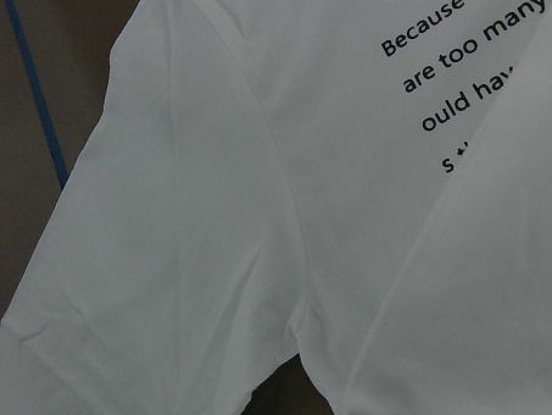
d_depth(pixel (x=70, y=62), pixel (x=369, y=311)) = 13 centimeters
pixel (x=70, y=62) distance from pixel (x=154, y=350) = 21 centimeters
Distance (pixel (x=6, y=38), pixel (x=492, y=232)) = 40 centimeters
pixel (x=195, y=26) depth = 35 centimeters
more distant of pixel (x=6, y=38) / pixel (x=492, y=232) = pixel (x=6, y=38)
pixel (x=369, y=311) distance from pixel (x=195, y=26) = 20 centimeters
